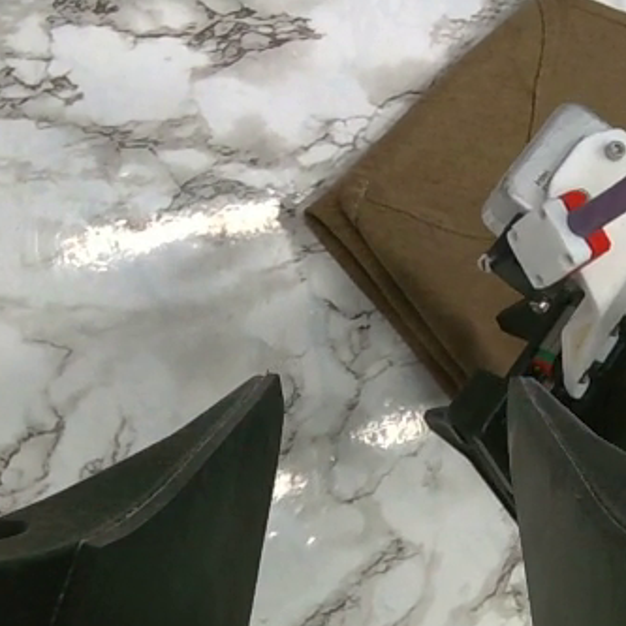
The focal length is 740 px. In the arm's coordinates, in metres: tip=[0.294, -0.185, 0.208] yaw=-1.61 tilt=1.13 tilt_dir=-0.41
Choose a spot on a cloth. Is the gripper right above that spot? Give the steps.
Cloth: at (401, 219)
Spot straight below the gripper: (124, 397)
Error right in the image ≈ 0.128 m
Error up in the image ≈ 0.090 m
Image right, in the arm's axes = (cos(yaw), sin(yaw)) = (cos(-1.61), sin(-1.61)) = (-0.039, -0.999)
Image up, in the arm's axes = (-sin(yaw), cos(yaw)) = (0.999, -0.039)
Move = error right × image right + error up × image up = 0.128 × (-0.039, -0.999) + 0.090 × (0.999, -0.039) = (0.085, -0.131) m
Goal = tip + move = (0.294, -0.185) + (0.085, -0.131) = (0.379, -0.316) m
Length of the move = √(0.085² + (-0.131)²) = 0.156 m
Lined up (within 0.02 m)? 0.156 ≥ 0.02, so no
